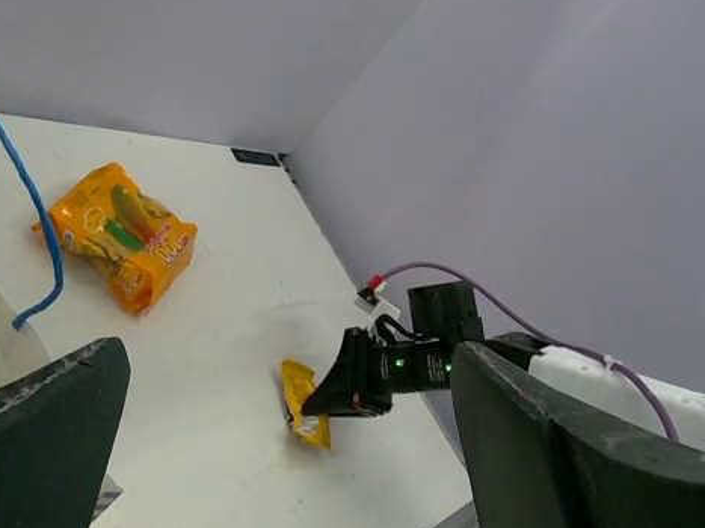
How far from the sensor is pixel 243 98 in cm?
97.3

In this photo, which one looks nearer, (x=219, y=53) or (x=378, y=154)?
(x=219, y=53)

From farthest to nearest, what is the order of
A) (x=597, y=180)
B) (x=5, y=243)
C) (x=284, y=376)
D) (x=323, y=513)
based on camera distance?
(x=597, y=180)
(x=284, y=376)
(x=323, y=513)
(x=5, y=243)

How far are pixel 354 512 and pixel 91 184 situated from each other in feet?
1.66

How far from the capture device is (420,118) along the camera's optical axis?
1.01 meters

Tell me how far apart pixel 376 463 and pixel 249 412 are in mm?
203

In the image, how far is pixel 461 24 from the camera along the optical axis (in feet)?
3.15

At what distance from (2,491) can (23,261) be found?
2.037 ft

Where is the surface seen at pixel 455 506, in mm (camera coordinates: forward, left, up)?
(851, -147, -349)

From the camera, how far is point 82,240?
24.74 inches

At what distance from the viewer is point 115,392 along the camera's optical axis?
0.14 meters

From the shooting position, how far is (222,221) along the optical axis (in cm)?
90.0

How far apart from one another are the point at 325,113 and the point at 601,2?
49.2cm

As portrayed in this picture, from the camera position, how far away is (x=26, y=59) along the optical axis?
2.317 feet

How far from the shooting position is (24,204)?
0.67 meters

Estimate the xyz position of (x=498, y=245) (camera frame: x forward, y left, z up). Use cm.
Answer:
(93.9, -22.5, 2.8)

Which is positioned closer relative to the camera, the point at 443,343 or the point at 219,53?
the point at 443,343

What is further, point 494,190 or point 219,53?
point 494,190

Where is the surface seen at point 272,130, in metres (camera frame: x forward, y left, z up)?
(1.085, 0.147, 0.243)

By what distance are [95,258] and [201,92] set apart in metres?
0.38

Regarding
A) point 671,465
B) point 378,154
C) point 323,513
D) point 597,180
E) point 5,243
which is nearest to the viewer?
point 671,465

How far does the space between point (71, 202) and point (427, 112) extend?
0.59 meters

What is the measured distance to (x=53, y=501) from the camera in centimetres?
10.3
